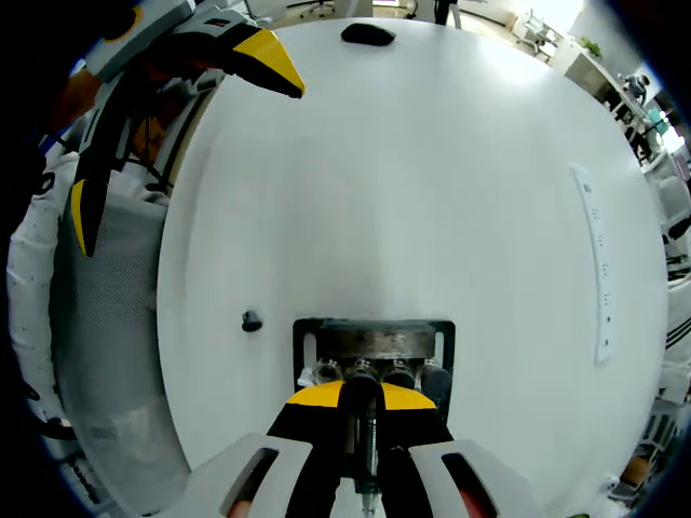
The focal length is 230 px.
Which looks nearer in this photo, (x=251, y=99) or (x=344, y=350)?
(x=344, y=350)

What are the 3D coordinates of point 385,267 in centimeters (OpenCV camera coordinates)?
(2.5, -0.6, 19.2)

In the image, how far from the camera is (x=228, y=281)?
7.73 inches

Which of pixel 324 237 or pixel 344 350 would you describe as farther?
pixel 324 237

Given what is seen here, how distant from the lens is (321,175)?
205 millimetres

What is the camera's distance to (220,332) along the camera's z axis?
7.50 inches

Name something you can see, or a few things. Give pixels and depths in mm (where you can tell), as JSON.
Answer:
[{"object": "loose grey stopper", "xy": [251, 319], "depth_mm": 182}, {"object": "white power strip", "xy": [599, 271]}, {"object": "dark stopper", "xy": [434, 380], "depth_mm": 115}, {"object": "dark vise", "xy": [375, 329], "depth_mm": 144}]

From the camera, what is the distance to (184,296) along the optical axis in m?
0.20

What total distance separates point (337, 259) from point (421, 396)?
0.13 metres

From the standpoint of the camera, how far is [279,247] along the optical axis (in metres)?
0.20

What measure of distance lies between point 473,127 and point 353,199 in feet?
0.59

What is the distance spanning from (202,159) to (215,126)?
5.9cm

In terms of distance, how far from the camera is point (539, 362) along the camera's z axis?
0.570ft

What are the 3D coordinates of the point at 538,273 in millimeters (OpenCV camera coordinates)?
(191, -1, 185)

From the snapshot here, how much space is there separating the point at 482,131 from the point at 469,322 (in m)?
0.23

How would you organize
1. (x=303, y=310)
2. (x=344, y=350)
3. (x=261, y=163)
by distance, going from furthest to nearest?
(x=261, y=163), (x=303, y=310), (x=344, y=350)

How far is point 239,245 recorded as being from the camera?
0.656 feet

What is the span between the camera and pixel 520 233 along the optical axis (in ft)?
0.63
